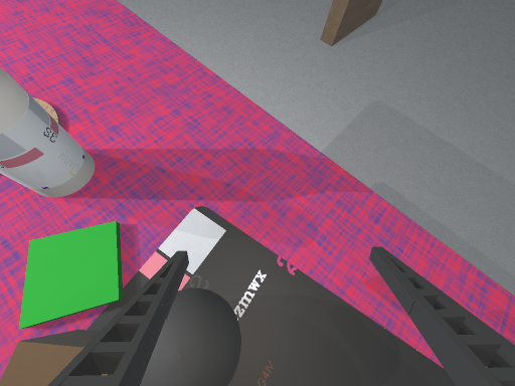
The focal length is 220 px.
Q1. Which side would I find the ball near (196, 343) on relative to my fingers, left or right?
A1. left

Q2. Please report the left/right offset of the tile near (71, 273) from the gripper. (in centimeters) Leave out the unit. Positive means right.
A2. -13.8

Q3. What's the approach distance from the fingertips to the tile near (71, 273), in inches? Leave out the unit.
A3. 1.0

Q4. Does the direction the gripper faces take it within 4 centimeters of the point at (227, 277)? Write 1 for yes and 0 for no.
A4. 0

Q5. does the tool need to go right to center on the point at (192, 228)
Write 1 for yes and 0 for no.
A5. 0

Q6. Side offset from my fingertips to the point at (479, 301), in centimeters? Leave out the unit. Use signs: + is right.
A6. 16.4

